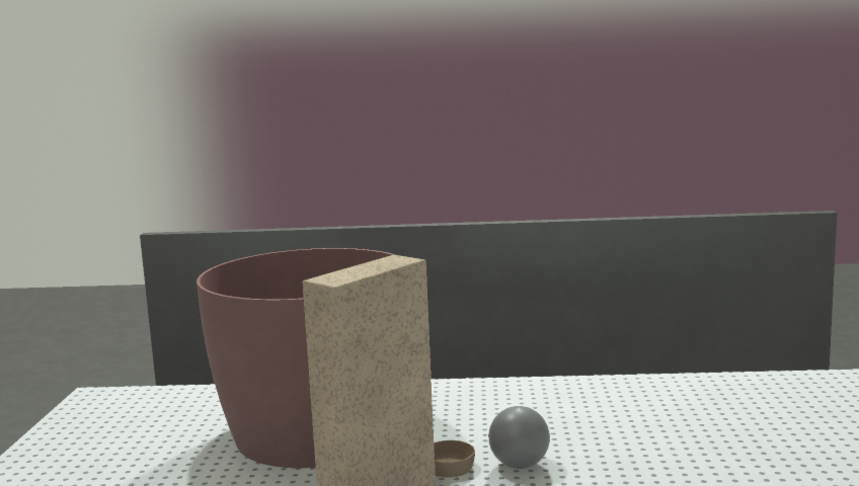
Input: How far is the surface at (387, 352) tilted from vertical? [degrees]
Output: 0°
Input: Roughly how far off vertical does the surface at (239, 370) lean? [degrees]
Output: 5°
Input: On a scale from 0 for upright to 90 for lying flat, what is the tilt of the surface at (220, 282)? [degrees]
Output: 1°
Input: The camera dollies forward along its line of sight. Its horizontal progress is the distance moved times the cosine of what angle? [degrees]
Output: 12°
